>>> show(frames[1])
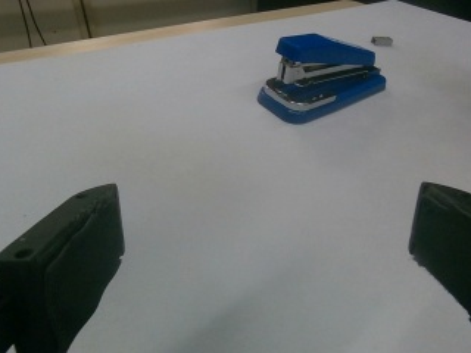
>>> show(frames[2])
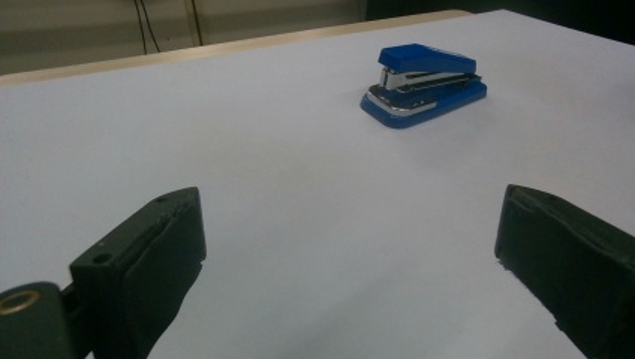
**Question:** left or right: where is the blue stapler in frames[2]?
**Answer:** Right.

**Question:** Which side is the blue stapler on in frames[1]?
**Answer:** Right.

